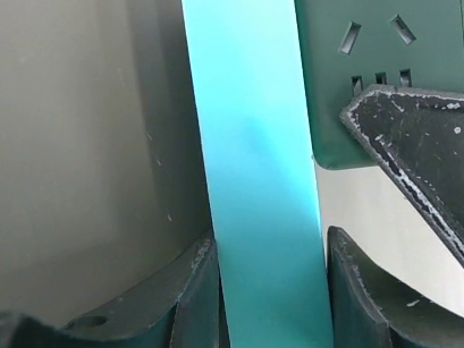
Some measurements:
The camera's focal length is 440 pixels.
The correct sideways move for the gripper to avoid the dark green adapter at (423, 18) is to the left.
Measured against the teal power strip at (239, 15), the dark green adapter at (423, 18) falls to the right in the image.
